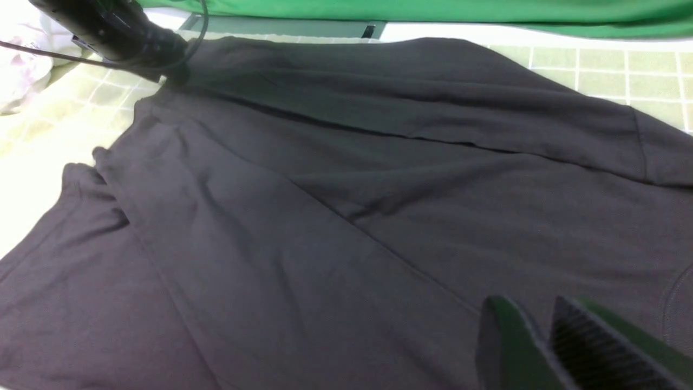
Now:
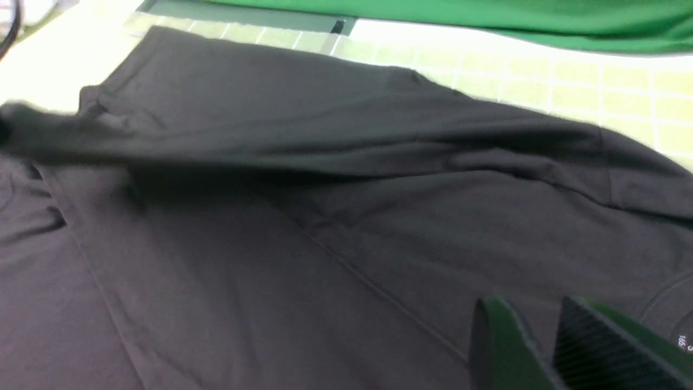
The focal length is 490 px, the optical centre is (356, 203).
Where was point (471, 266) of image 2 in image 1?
[505, 246]
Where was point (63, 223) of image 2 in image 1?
[126, 222]
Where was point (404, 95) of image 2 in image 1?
[434, 90]
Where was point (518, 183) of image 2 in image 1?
[549, 167]
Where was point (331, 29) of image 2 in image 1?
[362, 34]
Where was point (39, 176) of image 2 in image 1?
[103, 182]
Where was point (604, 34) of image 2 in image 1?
[628, 22]
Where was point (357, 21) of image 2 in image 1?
[386, 25]
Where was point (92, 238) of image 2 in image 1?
[153, 234]
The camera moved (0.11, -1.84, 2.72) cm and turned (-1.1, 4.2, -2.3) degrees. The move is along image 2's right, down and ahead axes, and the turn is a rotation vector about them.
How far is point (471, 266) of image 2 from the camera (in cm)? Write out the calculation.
Match in image 1: (505, 246)
Lens distortion: small
Corrected for the turn = (505, 246) rotated by (1.1, -4.2, 2.3) degrees = (465, 241)
Disparity in y = 241 - 266 = -25 px
Pixels from centre = 241 - 203 = 38 px
Depth = (focal length * move down - pixels from centre * move ahead) / disparity = (490 * (-1.84) - 38 * 2.72) / (-25) = (-901.6 - 103.36) / (-25) = -1004.96 / (-25) = 40.2 cm
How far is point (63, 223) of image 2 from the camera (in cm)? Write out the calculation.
Match in image 1: (126, 222)
Lens distortion: small
Corrected for the turn = (126, 222) rotated by (1.1, -4.2, 2.3) degrees = (80, 203)
Disparity in y = 203 - 223 = -20 px
Pixels from centre = 203 - 203 = 0 px
Depth = (focal length * move down - pixels from centre * move ahead) / disparity = (490 * (-1.84) - 0 * 2.72) / (-20) = (-901.6 - 0) / (-20) = -901.6 / (-20) = 45.1 cm
